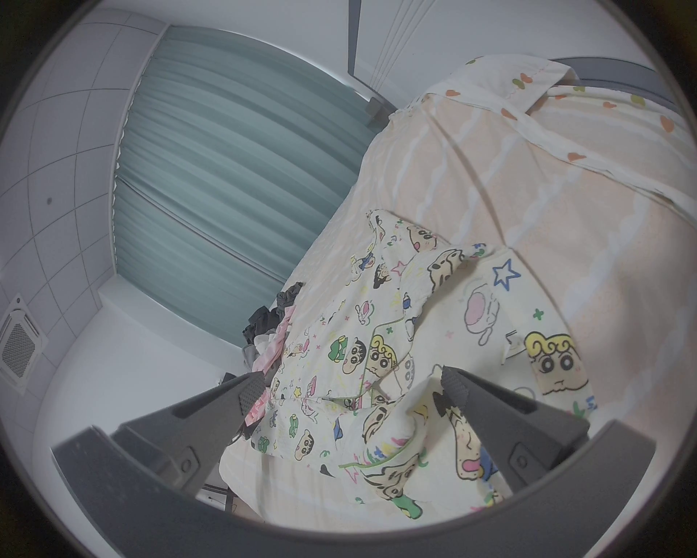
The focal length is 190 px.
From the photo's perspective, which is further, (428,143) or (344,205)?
(344,205)

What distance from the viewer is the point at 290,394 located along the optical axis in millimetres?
383

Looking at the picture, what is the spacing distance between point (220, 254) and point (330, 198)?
4.049 ft

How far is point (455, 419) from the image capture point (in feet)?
0.287

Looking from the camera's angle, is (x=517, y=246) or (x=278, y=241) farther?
(x=278, y=241)

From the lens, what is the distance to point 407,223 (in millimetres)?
241

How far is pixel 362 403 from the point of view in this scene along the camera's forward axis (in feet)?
0.649

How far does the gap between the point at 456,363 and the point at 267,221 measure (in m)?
1.710

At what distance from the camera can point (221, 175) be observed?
4.156 feet

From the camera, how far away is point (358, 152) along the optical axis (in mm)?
1294

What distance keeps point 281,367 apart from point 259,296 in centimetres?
170.1

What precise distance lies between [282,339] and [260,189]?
4.272 ft

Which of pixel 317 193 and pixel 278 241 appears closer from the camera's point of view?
pixel 317 193

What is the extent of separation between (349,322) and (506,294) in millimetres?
246

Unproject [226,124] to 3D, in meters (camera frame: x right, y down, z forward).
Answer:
(-0.957, -1.212, 1.049)

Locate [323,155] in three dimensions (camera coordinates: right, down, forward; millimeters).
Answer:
(-191, -944, 1272)

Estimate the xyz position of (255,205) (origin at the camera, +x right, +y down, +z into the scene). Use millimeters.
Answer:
(-792, -626, 1441)

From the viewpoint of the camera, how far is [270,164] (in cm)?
126.8

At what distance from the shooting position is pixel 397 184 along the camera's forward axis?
0.290m

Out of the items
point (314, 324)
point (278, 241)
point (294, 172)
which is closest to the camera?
point (314, 324)

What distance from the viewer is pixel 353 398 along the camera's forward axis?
216 mm

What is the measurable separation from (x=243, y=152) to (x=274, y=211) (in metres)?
0.556

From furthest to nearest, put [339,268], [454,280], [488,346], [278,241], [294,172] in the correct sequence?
[278,241] → [294,172] → [339,268] → [454,280] → [488,346]
